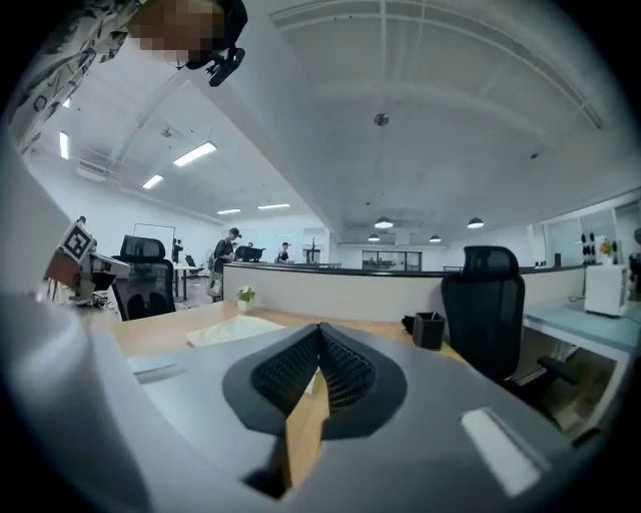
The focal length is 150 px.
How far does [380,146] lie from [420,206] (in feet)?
11.28

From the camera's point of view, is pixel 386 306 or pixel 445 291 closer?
pixel 445 291

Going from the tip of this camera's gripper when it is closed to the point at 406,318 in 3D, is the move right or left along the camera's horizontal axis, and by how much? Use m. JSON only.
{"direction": "right", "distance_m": 0.434}

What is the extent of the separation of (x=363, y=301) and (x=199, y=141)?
14.504ft

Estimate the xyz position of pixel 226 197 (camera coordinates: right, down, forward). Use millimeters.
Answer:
(-3874, -2176, 5475)

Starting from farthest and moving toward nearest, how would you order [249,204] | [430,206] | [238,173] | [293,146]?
[249,204], [430,206], [238,173], [293,146]

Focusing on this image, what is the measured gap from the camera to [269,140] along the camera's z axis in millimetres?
1202

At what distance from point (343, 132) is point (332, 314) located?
10.434 ft

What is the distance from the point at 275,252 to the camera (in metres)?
5.66

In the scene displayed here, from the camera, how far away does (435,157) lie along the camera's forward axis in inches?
106.31

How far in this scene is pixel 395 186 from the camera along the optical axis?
415.2 centimetres

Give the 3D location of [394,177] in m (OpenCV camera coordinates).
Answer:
(2.049, -2.036, 3.753)

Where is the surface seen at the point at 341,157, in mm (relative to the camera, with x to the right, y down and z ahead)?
(479, -2200, 3243)

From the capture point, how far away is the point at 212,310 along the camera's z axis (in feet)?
2.25

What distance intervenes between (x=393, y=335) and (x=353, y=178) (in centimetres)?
428.1

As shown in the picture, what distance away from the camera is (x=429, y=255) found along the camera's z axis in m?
6.10

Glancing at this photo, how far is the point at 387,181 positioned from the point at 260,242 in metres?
4.96

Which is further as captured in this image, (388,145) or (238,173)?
(238,173)

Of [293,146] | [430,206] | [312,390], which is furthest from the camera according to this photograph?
[430,206]

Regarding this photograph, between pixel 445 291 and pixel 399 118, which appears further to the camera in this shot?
pixel 399 118

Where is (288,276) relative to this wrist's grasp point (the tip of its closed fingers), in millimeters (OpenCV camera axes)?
(-171, 89, 722)

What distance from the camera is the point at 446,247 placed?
5963 millimetres

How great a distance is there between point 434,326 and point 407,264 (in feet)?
22.43

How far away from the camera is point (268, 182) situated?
4633 millimetres

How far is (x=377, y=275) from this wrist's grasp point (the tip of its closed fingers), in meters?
0.69

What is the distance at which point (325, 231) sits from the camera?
5483 millimetres

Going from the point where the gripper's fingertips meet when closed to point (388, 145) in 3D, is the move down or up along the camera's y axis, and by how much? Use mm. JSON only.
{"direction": "up", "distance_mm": 2282}
